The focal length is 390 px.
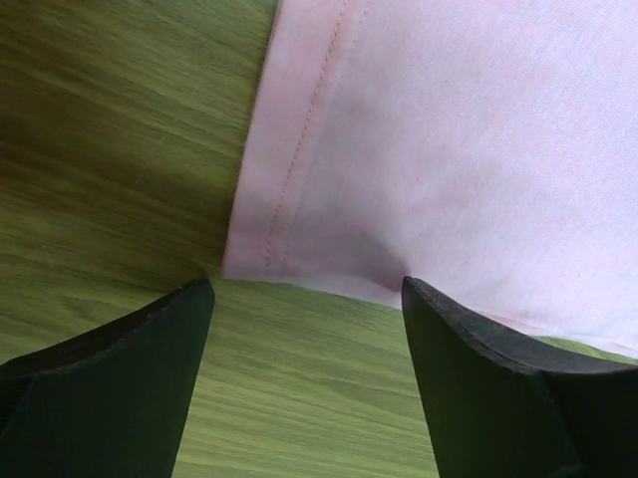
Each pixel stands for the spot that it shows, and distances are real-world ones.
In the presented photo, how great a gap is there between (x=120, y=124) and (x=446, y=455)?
13.3 centimetres

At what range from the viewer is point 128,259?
0.142m

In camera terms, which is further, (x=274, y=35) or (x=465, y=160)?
(x=465, y=160)

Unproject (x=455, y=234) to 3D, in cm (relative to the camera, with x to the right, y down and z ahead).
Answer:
(5.0, -0.4, 14.8)

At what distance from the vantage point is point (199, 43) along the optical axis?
0.109 meters

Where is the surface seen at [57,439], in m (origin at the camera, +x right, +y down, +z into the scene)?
(-0.044, 0.033, 0.065)

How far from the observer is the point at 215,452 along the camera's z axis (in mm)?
204

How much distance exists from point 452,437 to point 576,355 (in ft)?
0.124

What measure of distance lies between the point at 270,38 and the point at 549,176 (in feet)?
0.347

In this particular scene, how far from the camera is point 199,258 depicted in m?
0.144

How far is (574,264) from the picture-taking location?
0.523 ft

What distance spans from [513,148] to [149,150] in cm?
12.1

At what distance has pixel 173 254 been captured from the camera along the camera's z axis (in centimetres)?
14.3

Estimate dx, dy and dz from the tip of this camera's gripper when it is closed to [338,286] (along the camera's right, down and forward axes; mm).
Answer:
(12, 0, 6)

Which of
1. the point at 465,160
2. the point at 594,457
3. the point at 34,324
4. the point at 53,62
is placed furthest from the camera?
the point at 34,324

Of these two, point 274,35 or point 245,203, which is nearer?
point 274,35

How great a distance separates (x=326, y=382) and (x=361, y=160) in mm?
108

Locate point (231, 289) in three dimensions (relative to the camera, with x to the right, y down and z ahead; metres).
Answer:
(-0.035, 0.017, 0.153)

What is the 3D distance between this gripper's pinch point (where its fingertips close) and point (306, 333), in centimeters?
2.8

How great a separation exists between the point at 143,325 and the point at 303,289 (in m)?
0.069

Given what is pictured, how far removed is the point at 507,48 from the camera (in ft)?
0.380

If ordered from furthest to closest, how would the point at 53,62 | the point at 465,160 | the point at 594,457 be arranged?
the point at 465,160
the point at 53,62
the point at 594,457

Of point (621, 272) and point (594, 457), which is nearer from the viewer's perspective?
point (594, 457)

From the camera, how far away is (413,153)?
0.130m

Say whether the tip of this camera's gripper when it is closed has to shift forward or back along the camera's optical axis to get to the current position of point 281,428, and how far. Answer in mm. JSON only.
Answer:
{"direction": "forward", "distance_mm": 49}

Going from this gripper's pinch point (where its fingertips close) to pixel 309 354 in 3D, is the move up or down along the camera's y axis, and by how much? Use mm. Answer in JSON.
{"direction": "down", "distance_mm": 32}

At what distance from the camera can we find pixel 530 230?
14.9cm
